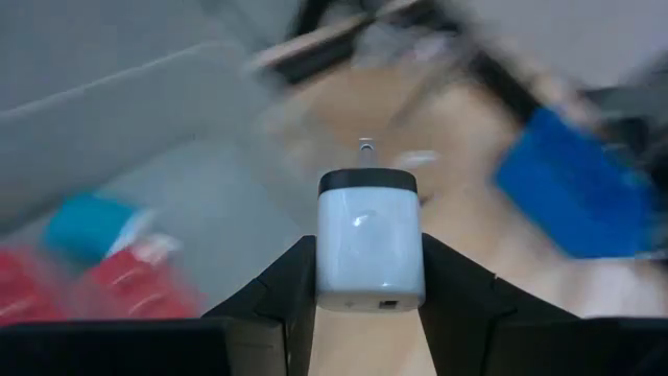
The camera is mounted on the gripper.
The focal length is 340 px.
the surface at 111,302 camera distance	6.0 inches
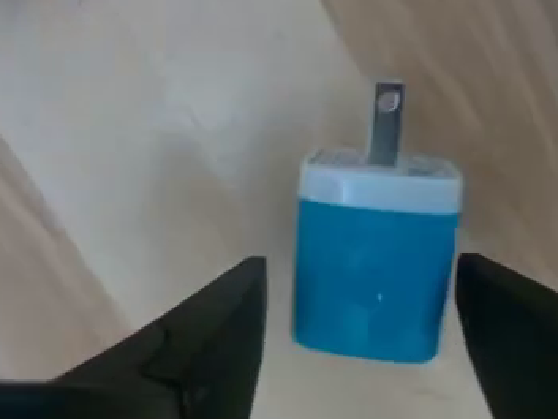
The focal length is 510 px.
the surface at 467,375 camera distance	6.0 inches
